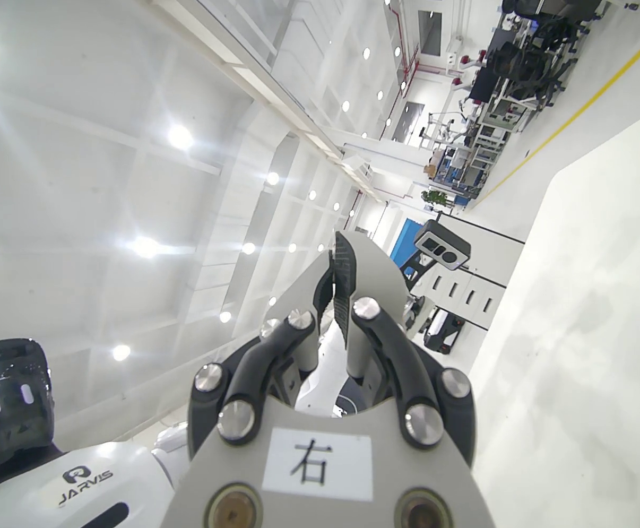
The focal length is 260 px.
From the camera's point of view, is the point at (533, 147) or the point at (92, 66) farther away? Of the two, the point at (92, 66) and the point at (533, 147), the farther is the point at (533, 147).
At what distance from the camera does the point at (329, 52) appear? The distance from the camera to the point at (329, 52) is 3.86 m.
How far does the point at (123, 395) lie from the point of view of this shot? The depth of the point at (123, 395) is 3.69 m.
Could you estimate how far the point at (454, 384) is from the camera? The depth at the point at (454, 384) is 0.07 m.
So how far away from us is the point at (482, 167) in this picture? The point at (482, 167) appears at a camera distance of 5.20 m.
Tell me the distance from the viewpoint to the point at (60, 316). The point at (60, 316) lies at roughly 2.75 m from the camera.
I want to know how far the point at (482, 167) is from the point at (533, 147). The point at (482, 167) and the point at (533, 147) sit about 2.18 m from each other.
